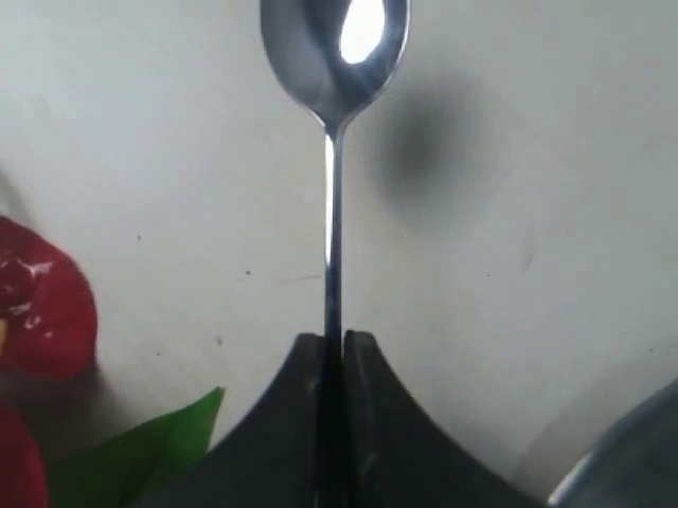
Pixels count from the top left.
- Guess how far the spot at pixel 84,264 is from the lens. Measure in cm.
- Around 17.2 cm.
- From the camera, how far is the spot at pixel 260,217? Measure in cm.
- Around 17.7 cm.
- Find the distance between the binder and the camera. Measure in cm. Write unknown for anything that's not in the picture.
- unknown
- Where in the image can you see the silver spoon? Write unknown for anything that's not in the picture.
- 334,64
